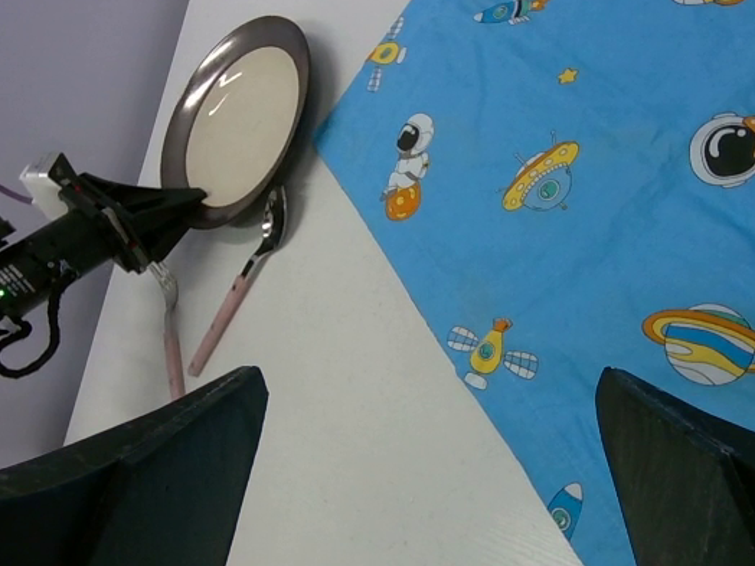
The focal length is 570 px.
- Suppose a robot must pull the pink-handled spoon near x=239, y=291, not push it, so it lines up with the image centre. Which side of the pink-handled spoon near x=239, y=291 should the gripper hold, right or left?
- Right.
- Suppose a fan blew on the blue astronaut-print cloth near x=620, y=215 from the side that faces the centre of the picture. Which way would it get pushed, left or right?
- Right.
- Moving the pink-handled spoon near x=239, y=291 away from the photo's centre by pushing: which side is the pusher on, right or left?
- Right.
